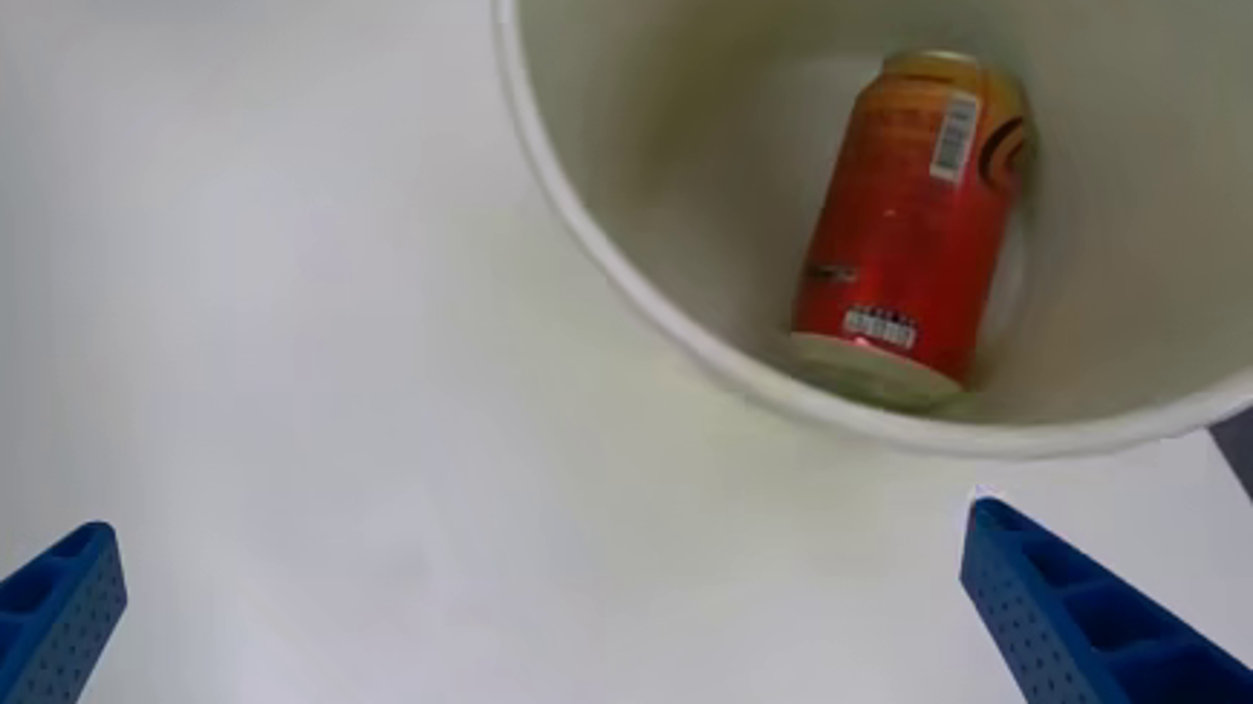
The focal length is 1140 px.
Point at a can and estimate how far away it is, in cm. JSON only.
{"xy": [907, 238], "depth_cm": 38.6}
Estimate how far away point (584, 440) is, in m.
0.452
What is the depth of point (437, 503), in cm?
45.1
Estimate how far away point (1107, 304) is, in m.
0.355
